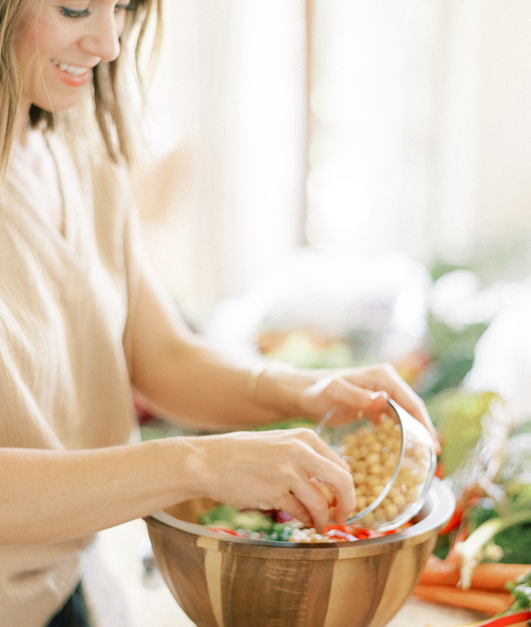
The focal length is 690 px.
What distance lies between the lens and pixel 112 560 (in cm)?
101

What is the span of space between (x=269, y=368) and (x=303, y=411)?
3.4 inches

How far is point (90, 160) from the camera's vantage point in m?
1.09

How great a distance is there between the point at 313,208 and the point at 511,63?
3.92 feet

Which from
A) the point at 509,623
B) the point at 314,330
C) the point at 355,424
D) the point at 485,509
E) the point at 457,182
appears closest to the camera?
the point at 509,623

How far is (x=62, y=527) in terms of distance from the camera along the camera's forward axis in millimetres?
688

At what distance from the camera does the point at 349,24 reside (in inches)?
131

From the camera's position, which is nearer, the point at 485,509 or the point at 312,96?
the point at 485,509

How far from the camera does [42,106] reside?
2.85ft

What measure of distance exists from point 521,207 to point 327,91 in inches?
46.5

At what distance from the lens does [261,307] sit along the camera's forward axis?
87.7 inches

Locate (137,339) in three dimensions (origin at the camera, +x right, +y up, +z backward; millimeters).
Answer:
(-206, -43, -1114)

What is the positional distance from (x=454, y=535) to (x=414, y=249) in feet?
7.60

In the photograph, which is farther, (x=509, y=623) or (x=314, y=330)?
(x=314, y=330)

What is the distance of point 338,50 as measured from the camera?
3420 millimetres

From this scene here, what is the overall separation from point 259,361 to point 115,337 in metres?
0.24

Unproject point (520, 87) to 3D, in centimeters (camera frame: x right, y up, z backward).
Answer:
(105, 93, -284)

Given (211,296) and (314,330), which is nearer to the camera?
(314,330)

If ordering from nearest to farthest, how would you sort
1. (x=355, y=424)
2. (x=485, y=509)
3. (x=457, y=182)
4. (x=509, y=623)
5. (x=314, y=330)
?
(x=509, y=623), (x=355, y=424), (x=485, y=509), (x=314, y=330), (x=457, y=182)

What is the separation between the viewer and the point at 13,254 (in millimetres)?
847

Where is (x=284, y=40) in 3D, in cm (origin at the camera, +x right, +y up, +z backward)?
(9, 124, -316)

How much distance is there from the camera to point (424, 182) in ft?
10.4

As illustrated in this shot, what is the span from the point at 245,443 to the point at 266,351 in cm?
131
